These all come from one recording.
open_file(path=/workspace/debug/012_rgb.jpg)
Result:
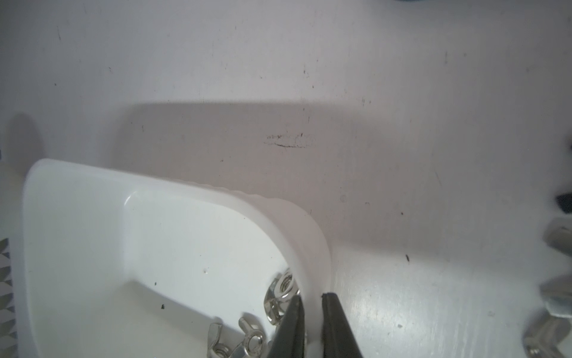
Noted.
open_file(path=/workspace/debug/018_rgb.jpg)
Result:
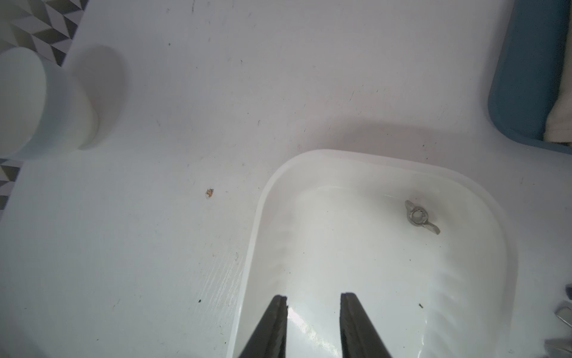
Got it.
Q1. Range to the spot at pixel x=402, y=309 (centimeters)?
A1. roughly 17.5 cm

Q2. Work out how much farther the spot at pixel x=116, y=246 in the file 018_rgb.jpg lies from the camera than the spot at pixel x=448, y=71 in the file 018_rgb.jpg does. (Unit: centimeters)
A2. roughly 5.6 cm

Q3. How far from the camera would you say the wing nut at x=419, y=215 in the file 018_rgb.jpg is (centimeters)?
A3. roughly 17.8 cm

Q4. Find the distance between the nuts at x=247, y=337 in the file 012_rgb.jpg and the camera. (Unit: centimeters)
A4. roughly 15.7 cm

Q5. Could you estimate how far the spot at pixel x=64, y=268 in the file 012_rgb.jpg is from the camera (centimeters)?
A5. roughly 17.9 cm

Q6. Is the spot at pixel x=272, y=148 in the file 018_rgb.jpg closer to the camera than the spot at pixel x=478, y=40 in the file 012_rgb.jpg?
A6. no

